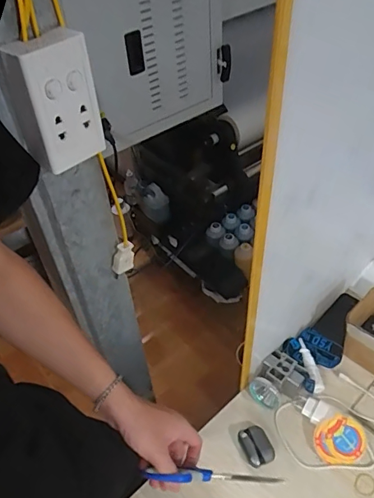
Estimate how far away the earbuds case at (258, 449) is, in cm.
71.9
